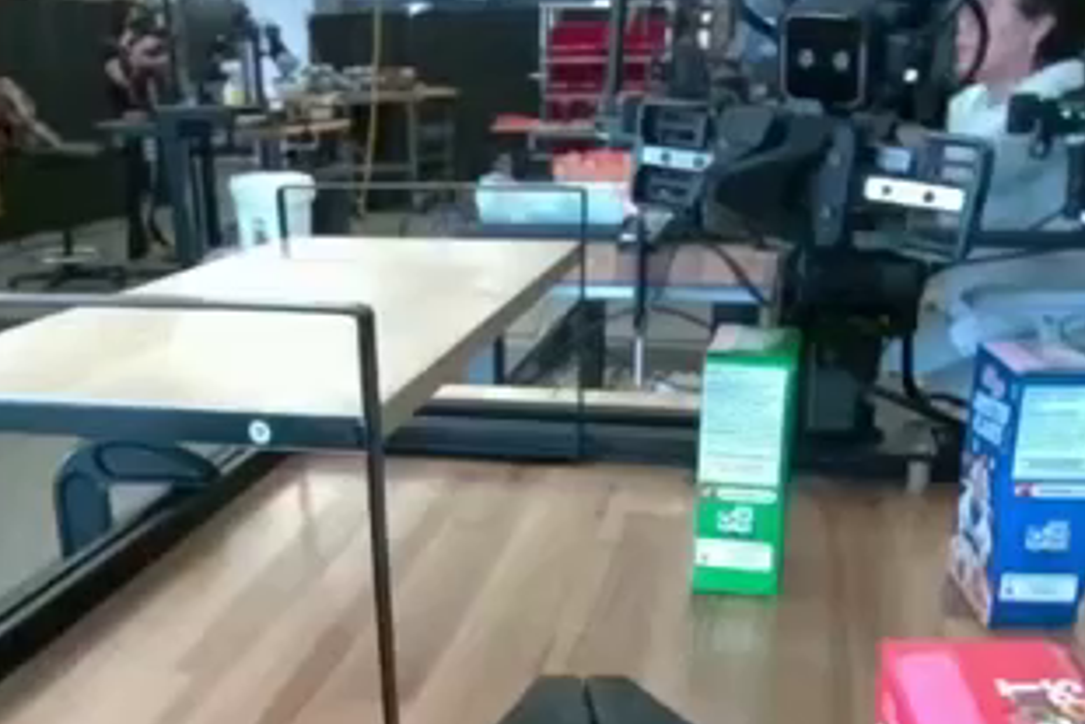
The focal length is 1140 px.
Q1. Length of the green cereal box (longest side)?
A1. approximately 5.1 inches

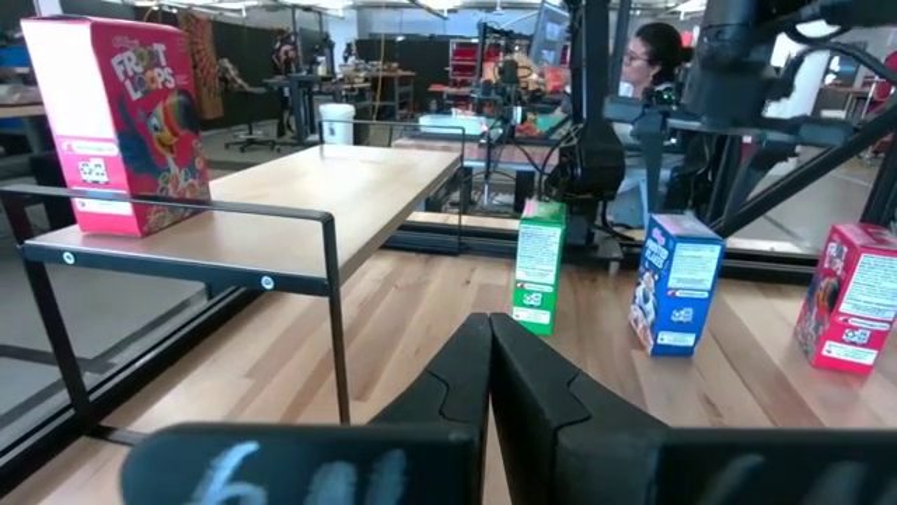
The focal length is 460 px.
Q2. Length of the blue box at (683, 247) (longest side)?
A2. approximately 5.3 inches

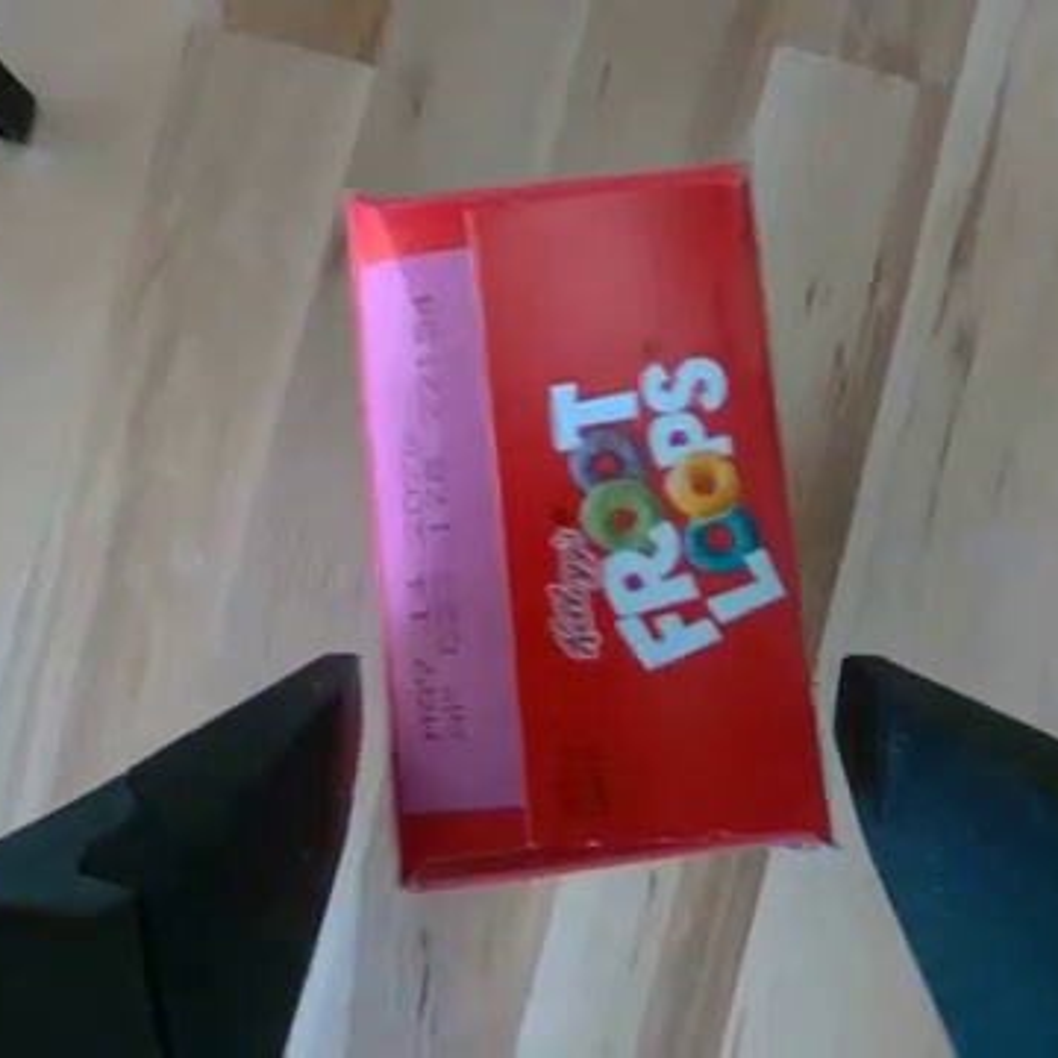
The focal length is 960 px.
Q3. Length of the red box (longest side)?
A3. approximately 2.7 inches

